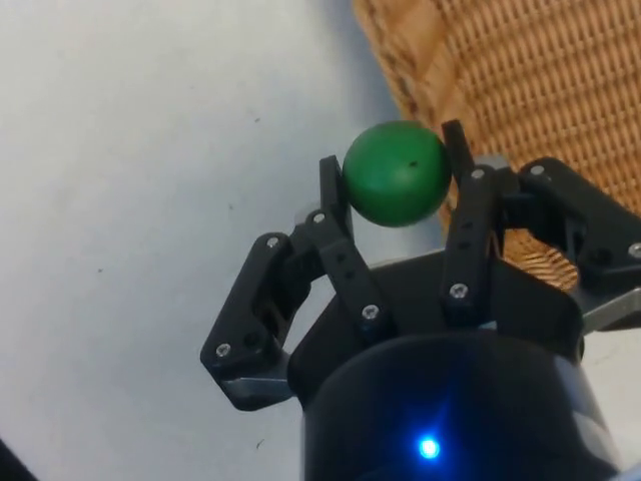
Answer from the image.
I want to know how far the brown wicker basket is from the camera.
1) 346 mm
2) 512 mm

1

